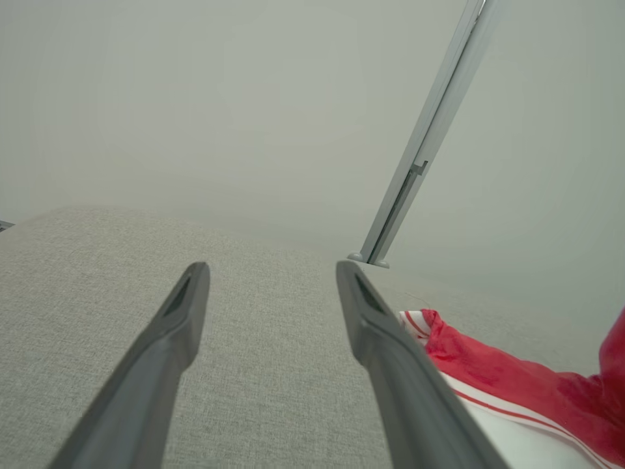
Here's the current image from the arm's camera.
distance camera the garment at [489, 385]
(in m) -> 0.267 m.
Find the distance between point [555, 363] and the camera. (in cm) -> 38.2 cm.
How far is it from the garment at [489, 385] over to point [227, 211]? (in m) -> 0.637 m.
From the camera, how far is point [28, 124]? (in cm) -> 65.1 cm.
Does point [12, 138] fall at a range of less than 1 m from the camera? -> Yep.
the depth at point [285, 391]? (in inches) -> 8.8 in.
